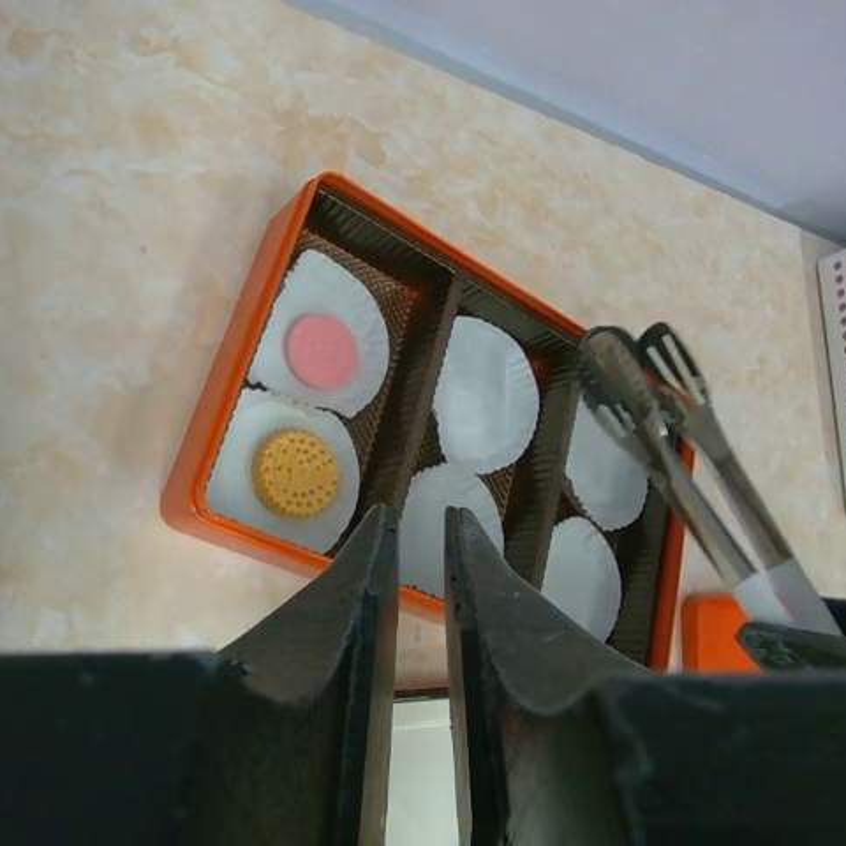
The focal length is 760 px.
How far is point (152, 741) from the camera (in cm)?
3.2
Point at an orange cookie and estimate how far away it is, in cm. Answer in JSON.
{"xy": [295, 467], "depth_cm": 41.2}
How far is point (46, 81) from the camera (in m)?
0.39
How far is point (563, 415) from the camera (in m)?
0.49
